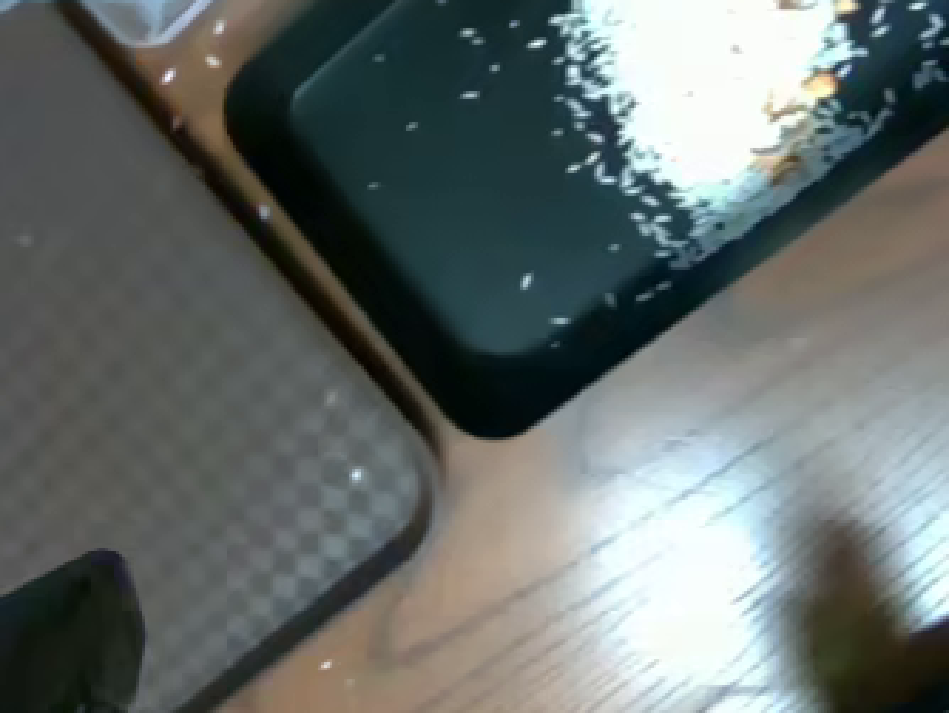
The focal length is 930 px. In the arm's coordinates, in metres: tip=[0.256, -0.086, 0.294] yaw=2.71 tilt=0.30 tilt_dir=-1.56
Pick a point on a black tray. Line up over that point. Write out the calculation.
Black tray: pixel (441, 205)
Going straight down, the gripper lands at: (682, 271)
Offset right in the picture: about -0.105 m
Offset up in the picture: about 0.028 m
Picture right, in the arm's axes = (cos(yaw), sin(yaw)) = (cos(2.71), sin(2.71)) = (-0.908, 0.418)
Picture up, in the arm's axes = (-sin(yaw), cos(yaw)) = (-0.418, -0.908)
Move = offset right * picture right + offset up * picture up = -0.105 * (-0.908, 0.418) + 0.028 * (-0.418, -0.908) = (0.084, -0.069) m
New position = tip + move = (0.256, -0.086) + (0.084, -0.069) = (0.340, -0.155) m
Length of the move = sqrt(0.084^2 + (-0.069)^2) = 0.109 m
Lined up before the move (within 0.02 m)? 0.109 >= 0.02, so no
